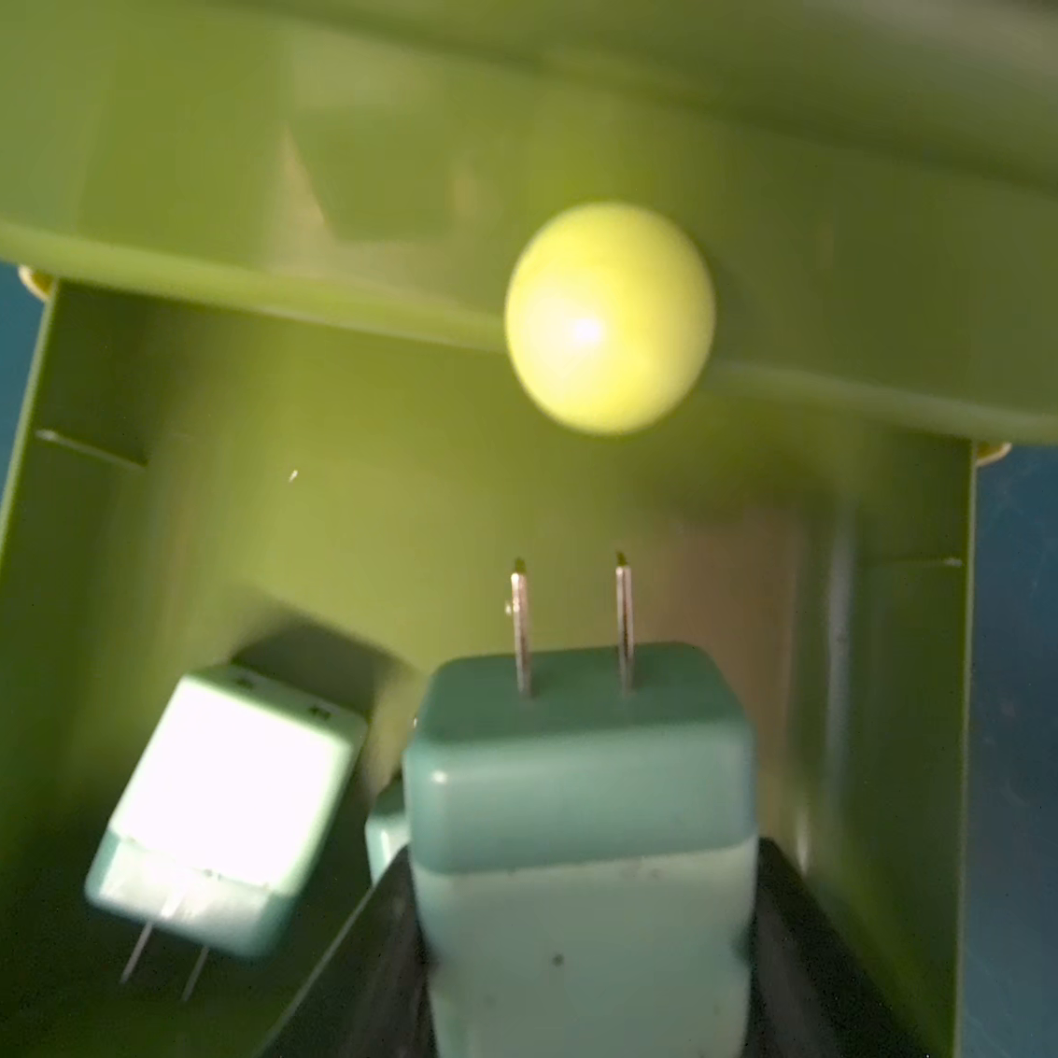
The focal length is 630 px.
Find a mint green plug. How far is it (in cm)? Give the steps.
Pixel: (580, 836)
Opposite edges: (414, 884), (756, 857)
Size in the image = sqrt((756 - 414)^2 + (884 - 857)^2) = 343 px
Actual size: about 4.0 cm
Distance = focal length * actual size / size in the image = 630 * 4.0 / 343 = 7.3 cm
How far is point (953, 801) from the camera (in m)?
0.137
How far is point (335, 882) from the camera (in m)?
0.159
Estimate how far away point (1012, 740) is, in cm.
19.5
